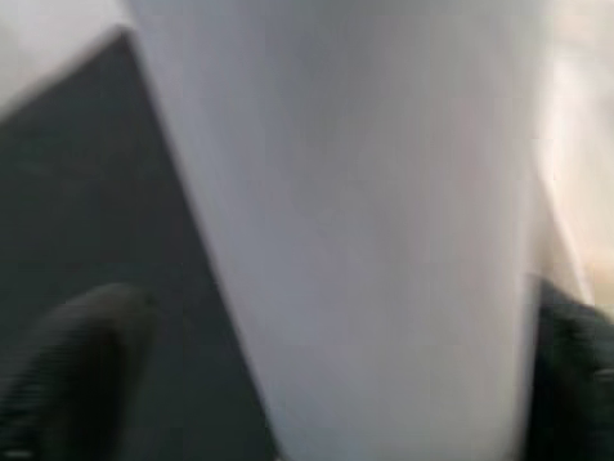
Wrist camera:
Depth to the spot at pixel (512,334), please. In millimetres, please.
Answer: About 63 millimetres.
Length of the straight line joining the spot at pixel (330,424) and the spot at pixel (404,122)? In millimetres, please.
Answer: Best guess: 38 millimetres.
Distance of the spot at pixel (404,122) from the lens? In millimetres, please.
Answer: Close to 45 millimetres.
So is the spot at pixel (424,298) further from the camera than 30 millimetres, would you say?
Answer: Yes
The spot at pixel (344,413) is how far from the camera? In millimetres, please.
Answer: Approximately 61 millimetres.
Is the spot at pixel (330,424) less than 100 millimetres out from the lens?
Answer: Yes
